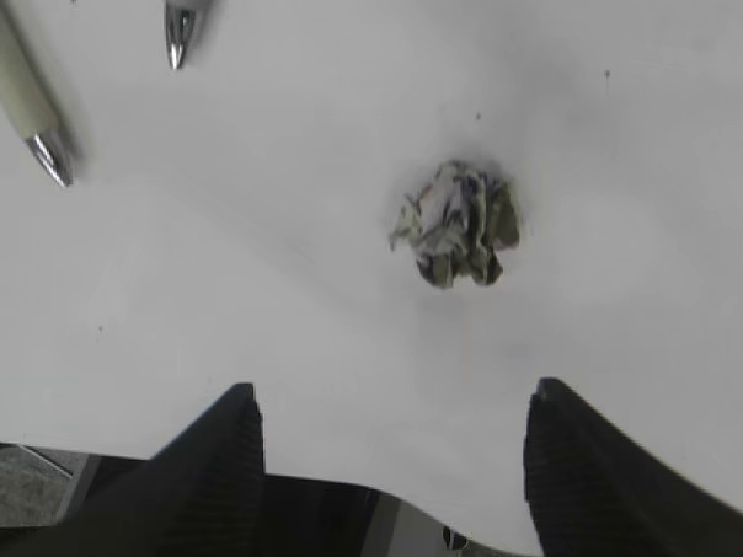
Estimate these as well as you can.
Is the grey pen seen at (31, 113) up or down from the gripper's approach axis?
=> Shift up.
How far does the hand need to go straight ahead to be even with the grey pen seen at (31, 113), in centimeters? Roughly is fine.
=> Estimated 8 centimeters.
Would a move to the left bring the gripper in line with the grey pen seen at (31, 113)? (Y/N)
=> Y
